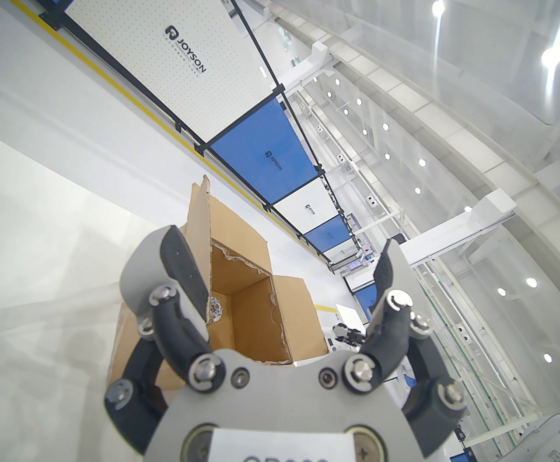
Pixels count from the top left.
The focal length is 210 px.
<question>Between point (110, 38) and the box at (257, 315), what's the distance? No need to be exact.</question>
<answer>Roughly 224 centimeters.</answer>
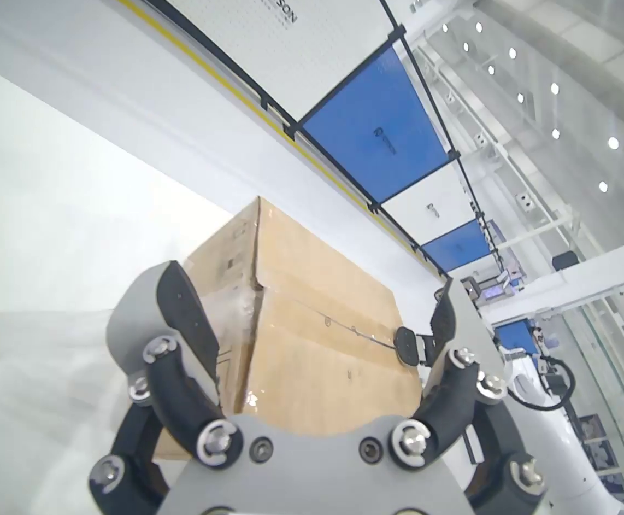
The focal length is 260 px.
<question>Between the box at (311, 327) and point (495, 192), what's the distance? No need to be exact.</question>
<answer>Roughly 687 centimeters.</answer>
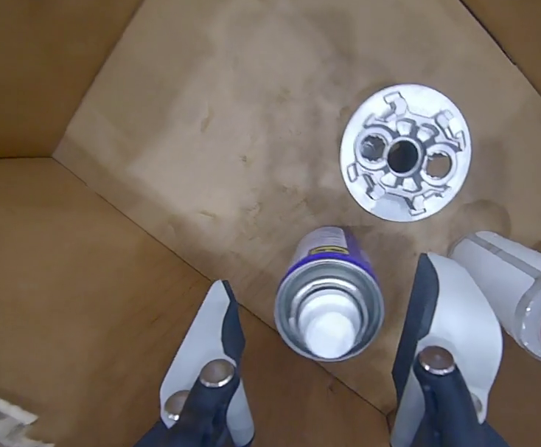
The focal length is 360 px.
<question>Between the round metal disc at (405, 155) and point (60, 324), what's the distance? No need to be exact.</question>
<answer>Roughly 16 centimeters.</answer>
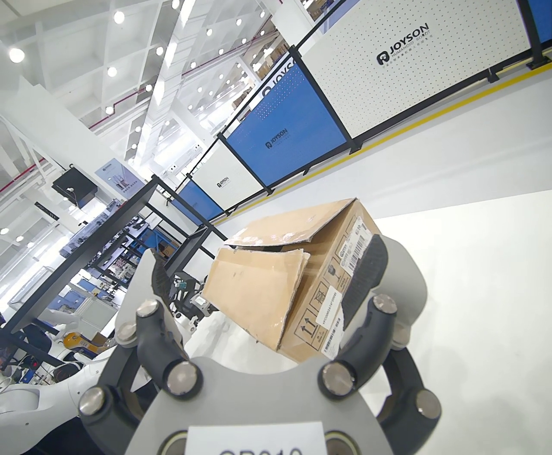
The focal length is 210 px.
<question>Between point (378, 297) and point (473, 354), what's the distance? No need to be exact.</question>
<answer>Roughly 27 centimeters.</answer>
